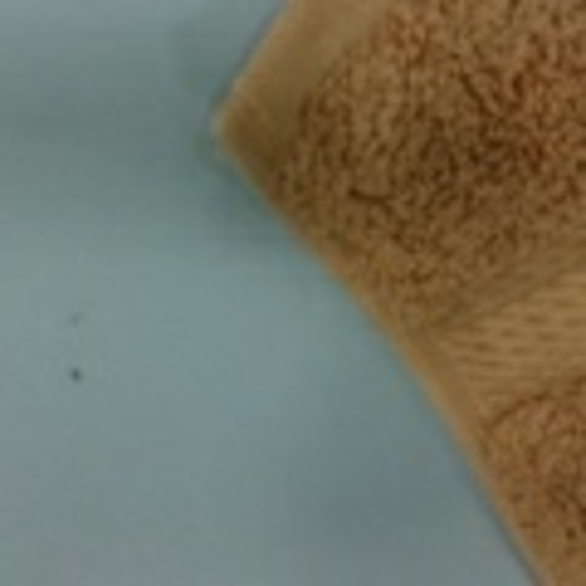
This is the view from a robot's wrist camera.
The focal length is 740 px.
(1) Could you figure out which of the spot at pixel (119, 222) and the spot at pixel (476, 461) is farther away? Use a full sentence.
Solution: Of the spot at pixel (119, 222) and the spot at pixel (476, 461), the more remote from the camera is the spot at pixel (476, 461).
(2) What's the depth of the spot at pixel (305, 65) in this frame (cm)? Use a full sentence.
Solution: The distance from the camera to the spot at pixel (305, 65) is 11.7 cm.
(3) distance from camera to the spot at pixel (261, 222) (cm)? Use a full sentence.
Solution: The spot at pixel (261, 222) is at a depth of 13.5 cm.
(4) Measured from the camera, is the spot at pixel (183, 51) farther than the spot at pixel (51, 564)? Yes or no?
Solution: No.
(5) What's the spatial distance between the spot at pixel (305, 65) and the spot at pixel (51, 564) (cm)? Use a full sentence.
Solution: distance from the spot at pixel (305, 65) to the spot at pixel (51, 564) is roughly 12.1 cm
